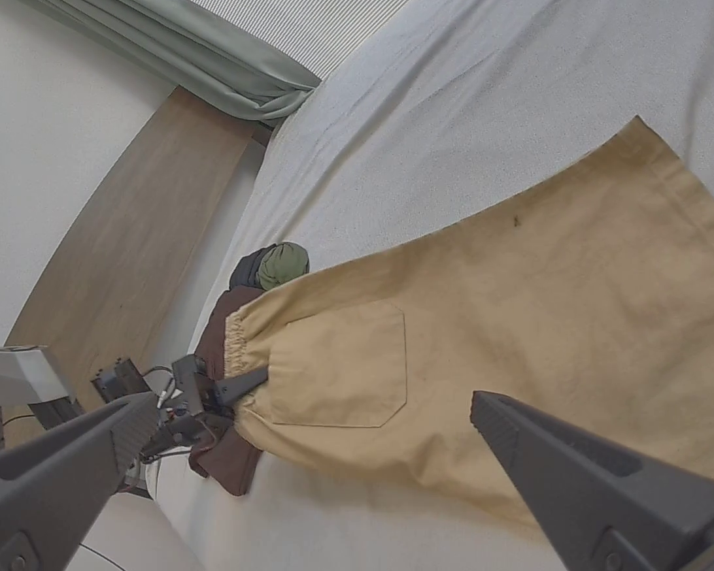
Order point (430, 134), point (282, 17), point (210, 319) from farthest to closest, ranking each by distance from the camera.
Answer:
point (282, 17) > point (210, 319) > point (430, 134)

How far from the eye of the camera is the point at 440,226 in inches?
14.87

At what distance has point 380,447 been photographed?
0.827ft

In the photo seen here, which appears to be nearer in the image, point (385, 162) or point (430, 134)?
point (430, 134)

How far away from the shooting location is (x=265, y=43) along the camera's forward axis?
1.06 meters

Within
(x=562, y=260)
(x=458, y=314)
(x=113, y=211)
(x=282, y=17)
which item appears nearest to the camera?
(x=562, y=260)

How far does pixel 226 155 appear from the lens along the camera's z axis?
1.21 metres

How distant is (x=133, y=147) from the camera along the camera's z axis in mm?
965

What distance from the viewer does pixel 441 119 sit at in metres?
0.45

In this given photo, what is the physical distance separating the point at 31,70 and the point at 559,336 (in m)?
1.68

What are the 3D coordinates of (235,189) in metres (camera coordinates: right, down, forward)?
(-0.488, -0.377, 1.264)

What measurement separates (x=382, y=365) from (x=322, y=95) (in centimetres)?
105.8

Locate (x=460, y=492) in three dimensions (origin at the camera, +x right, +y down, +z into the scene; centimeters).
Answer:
(7.0, 13.7, 20.8)

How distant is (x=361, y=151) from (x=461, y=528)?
0.58 m

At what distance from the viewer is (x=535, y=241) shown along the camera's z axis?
257 mm

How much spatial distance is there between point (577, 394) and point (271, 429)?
0.24 m

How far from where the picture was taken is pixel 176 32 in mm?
932

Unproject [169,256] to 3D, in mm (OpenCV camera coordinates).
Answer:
(-600, -79, 984)

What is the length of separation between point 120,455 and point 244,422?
0.26 m

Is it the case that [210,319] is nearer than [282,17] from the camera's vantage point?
Yes

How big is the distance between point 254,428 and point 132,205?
97.2cm

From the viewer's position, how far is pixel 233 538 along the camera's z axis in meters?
0.41

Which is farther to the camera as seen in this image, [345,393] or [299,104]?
[299,104]
